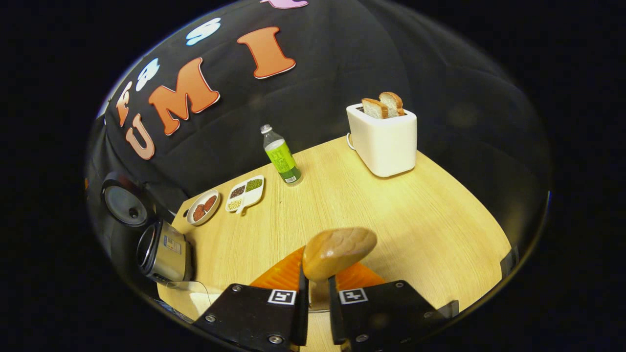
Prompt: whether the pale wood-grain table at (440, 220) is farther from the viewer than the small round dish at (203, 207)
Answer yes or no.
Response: no

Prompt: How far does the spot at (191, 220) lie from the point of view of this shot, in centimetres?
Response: about 47.3 cm

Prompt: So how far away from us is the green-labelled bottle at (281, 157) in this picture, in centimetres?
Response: about 39.8 cm

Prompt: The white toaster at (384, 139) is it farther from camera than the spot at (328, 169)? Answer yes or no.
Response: no

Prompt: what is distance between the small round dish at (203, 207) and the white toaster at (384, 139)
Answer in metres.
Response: about 0.692 m

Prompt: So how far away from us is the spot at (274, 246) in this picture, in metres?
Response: about 0.303 m

